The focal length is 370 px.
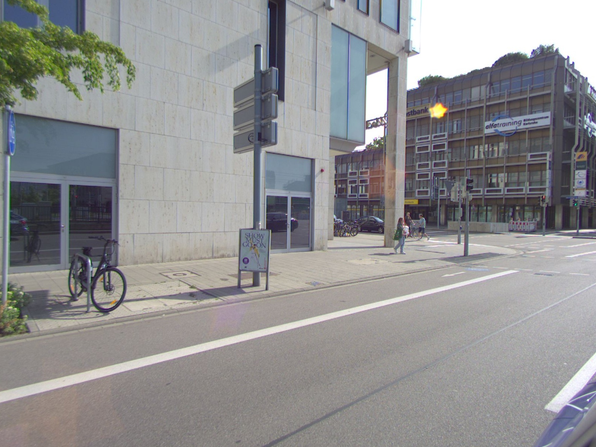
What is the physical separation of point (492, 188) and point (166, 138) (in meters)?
51.1

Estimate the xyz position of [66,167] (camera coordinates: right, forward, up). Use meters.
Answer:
(-5.74, 8.94, 1.33)

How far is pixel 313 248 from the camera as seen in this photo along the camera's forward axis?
48.9 feet

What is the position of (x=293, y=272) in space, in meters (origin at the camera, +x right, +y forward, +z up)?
(-0.14, 9.99, -1.25)

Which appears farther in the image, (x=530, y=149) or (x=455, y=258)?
(x=530, y=149)

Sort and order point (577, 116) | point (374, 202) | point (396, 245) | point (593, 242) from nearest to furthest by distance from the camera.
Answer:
point (396, 245), point (593, 242), point (577, 116), point (374, 202)

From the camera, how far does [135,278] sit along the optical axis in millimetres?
8184

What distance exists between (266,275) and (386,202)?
11804 millimetres

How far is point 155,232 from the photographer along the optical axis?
1046cm

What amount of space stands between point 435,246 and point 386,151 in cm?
524

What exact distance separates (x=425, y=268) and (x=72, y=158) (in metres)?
10.5

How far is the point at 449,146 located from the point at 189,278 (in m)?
53.6

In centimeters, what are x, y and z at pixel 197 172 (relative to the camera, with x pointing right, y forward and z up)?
(-309, 1131, 149)

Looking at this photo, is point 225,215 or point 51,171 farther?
point 225,215

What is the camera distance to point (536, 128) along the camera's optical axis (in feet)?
158

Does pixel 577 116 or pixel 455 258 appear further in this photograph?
pixel 577 116

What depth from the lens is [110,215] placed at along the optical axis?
9.59 m

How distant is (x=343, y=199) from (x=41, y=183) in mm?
56446

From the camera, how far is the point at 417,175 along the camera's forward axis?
58596mm

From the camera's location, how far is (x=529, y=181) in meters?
48.0

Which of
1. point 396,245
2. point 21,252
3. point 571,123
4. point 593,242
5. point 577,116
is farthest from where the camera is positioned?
point 577,116

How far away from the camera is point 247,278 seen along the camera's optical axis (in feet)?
29.0

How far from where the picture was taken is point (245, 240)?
26.3ft
